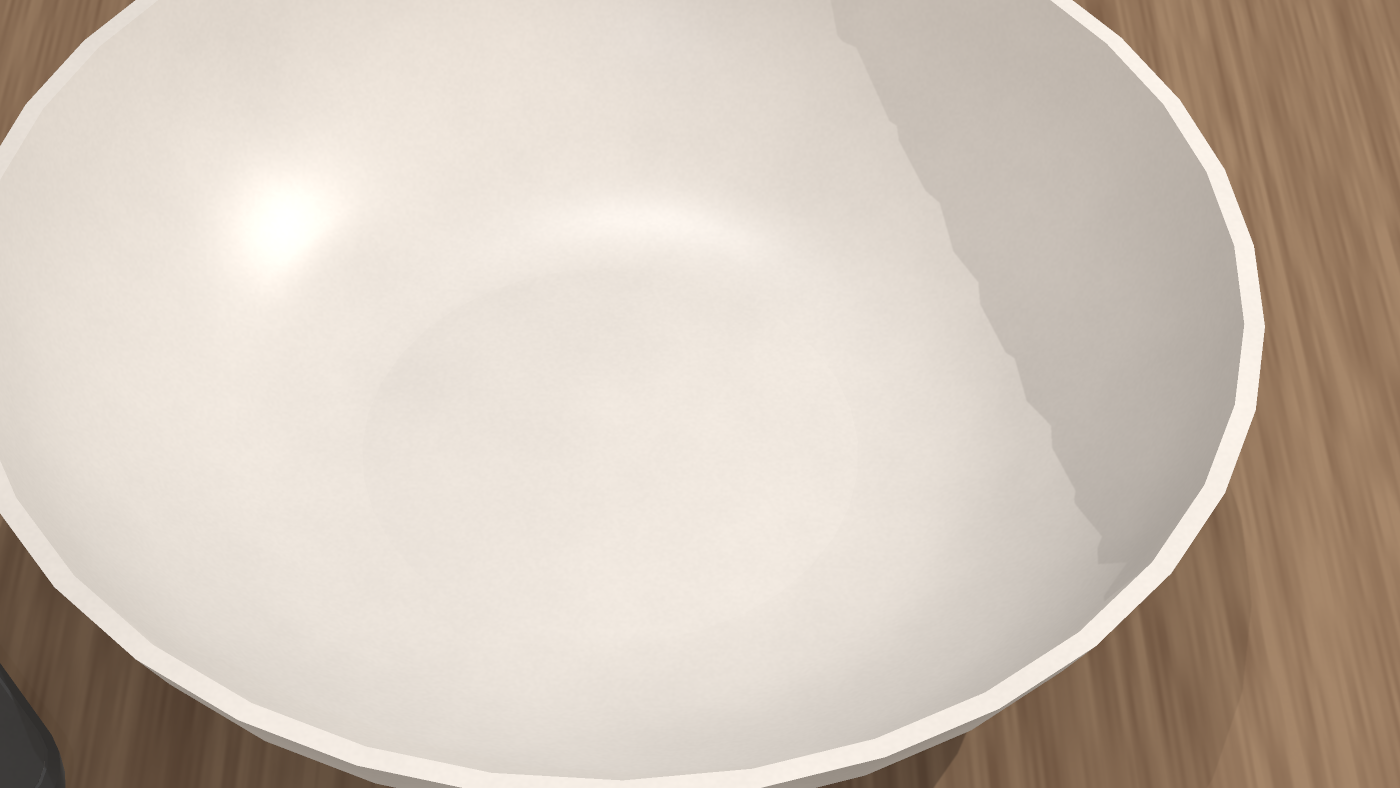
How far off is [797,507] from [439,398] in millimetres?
62

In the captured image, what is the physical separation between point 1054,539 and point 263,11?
161 mm

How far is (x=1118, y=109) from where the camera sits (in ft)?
1.36

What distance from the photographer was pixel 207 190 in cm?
42.3

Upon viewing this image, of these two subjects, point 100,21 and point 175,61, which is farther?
point 100,21

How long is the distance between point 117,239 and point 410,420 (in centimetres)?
5.5

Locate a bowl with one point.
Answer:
(615,371)

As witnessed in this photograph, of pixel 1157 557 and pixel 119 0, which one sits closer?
pixel 1157 557

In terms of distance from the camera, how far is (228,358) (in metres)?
0.41

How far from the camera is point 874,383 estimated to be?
42.3 centimetres

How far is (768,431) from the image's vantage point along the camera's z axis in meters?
0.42

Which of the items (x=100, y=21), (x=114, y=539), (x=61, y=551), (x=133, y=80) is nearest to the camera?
(x=61, y=551)

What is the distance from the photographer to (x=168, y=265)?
0.41 metres

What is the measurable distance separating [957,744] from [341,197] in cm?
14.3

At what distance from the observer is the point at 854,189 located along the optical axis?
1.451 ft

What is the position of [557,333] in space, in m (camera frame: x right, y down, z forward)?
(-0.024, -0.010, 0.429)

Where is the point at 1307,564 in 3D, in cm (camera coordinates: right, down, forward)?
(9.6, 2.7, 40.6)

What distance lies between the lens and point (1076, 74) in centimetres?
42.1
